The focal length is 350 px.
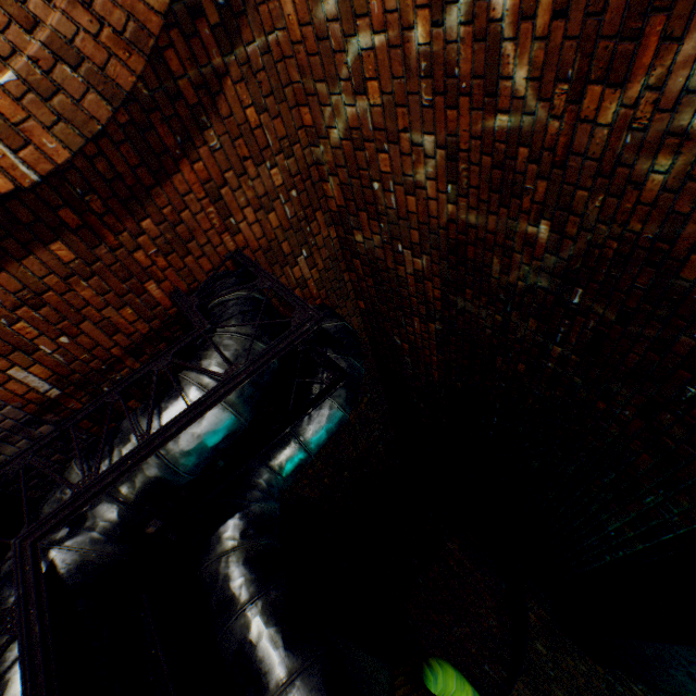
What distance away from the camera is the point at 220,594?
246 centimetres

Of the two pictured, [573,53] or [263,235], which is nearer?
[573,53]

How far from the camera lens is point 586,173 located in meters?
1.80

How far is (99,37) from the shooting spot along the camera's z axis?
1.87 m

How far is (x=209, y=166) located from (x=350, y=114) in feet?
3.70

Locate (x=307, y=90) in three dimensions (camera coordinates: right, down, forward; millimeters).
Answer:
(-310, -1957, 2648)

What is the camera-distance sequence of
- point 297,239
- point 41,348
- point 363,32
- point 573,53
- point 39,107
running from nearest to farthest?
point 573,53 → point 39,107 → point 363,32 → point 41,348 → point 297,239

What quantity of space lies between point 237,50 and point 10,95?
1.36 m

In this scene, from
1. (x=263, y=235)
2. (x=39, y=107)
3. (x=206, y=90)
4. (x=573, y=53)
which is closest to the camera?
(x=573, y=53)

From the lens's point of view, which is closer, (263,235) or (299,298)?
(299,298)

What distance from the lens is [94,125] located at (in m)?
2.02

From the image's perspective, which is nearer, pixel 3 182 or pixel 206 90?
pixel 3 182

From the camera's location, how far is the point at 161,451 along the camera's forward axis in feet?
7.22

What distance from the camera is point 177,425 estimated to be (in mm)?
2051

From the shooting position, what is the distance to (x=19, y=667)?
1577 mm

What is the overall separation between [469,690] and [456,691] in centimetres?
31

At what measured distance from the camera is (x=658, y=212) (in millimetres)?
1659

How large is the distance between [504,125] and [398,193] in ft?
3.26

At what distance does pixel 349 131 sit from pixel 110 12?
1529 mm

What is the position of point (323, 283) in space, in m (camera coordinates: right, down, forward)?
(-0.28, -0.74, 3.99)

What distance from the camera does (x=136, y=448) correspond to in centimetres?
202

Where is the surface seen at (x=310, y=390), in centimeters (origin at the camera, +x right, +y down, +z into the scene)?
(-36, 41, 331)

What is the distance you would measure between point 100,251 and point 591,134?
10.0ft
